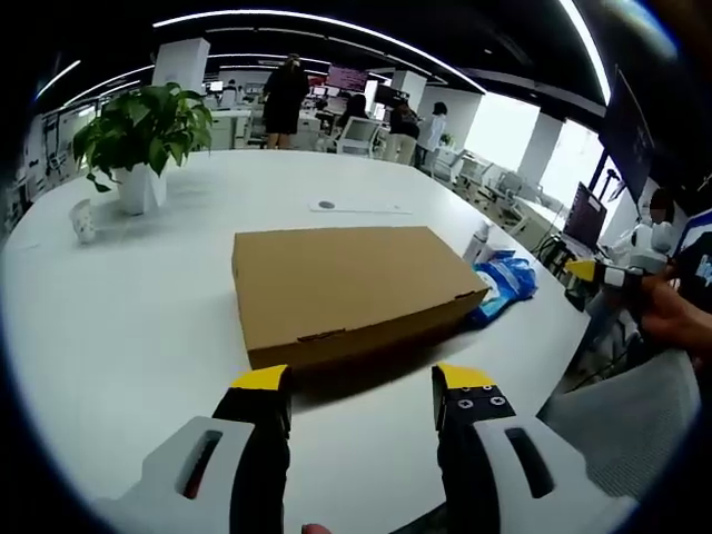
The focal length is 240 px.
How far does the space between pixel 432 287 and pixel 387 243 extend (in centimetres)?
8.6

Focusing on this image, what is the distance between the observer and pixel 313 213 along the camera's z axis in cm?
51.9

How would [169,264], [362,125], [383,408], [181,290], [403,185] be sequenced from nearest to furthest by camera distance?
[383,408], [181,290], [169,264], [403,185], [362,125]

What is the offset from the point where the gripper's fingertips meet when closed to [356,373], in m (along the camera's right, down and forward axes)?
(-0.006, 0.073, 0.125)

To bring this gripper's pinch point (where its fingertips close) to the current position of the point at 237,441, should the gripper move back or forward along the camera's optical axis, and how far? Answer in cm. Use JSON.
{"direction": "back", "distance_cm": 7.5}

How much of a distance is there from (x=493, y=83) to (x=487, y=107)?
2.253 feet

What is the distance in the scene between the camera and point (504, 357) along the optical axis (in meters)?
0.31

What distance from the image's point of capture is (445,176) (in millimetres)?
3415

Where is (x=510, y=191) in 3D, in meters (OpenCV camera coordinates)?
(2.701, -1.362, 3.593)

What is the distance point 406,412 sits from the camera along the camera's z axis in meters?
0.22

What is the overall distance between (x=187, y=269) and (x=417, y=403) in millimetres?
375

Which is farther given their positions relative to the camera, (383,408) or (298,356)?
(383,408)

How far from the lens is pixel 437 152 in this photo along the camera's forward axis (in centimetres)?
363.6

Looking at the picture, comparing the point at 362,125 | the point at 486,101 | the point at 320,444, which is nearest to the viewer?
the point at 320,444

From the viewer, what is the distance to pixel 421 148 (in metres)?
3.38

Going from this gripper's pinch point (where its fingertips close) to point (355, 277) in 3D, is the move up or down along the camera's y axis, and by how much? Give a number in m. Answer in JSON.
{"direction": "up", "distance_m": 0.038}

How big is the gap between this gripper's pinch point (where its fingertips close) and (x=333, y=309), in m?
0.08

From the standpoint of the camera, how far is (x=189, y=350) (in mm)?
202

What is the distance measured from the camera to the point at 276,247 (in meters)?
0.24

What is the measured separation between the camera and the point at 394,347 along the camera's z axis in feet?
0.95

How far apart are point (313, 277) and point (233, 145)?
3328mm

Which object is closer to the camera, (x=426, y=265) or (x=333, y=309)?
(x=333, y=309)

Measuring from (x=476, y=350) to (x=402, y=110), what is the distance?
11.304 ft

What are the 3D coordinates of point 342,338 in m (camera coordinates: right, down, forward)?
(-0.018, 0.061, 0.188)

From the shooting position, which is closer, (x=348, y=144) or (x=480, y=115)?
(x=348, y=144)

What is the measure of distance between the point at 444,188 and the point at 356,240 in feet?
3.01

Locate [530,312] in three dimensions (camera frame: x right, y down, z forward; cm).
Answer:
(37.8, 10.6, 43.1)
